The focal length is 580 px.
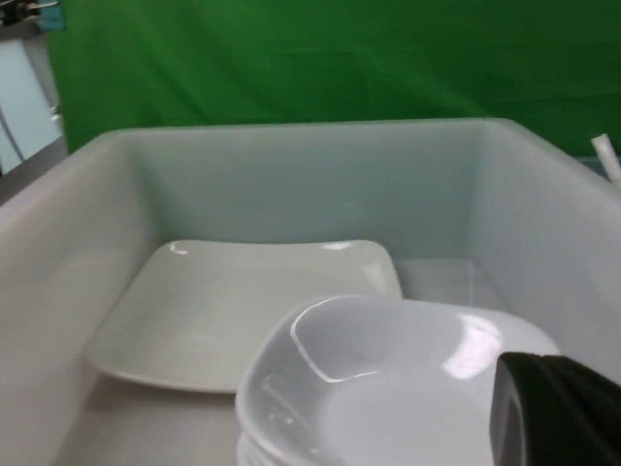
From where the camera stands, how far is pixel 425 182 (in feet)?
1.981

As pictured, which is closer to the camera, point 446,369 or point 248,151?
point 446,369

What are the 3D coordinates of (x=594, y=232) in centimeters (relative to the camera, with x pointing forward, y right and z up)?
(38.3, 18.7, 0.0)

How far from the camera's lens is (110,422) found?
0.427 metres

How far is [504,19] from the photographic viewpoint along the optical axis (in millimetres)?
612

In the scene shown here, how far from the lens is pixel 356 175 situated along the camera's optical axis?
1.984 ft

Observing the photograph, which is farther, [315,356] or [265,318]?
[265,318]

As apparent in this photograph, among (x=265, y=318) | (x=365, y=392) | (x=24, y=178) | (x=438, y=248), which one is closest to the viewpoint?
(x=365, y=392)

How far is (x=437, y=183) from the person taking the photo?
1.982ft

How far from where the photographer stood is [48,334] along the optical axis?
0.412 metres

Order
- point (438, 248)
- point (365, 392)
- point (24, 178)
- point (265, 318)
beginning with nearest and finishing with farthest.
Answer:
point (365, 392), point (265, 318), point (438, 248), point (24, 178)

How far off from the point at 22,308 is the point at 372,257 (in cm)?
35.1

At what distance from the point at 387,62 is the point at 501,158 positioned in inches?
6.59

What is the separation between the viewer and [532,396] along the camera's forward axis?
0.096 m

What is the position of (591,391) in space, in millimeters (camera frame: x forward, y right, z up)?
(97, 47, -26)

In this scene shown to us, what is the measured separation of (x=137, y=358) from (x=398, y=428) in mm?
303

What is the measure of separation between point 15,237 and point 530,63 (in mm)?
524

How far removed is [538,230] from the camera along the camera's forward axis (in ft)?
1.542

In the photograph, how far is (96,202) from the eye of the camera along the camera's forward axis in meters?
0.509

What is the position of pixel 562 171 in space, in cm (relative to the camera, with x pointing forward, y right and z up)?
(44.0, 19.0, 4.7)

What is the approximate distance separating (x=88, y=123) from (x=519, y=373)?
0.658 m

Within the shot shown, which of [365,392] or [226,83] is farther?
[226,83]

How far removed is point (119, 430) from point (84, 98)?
0.399 metres
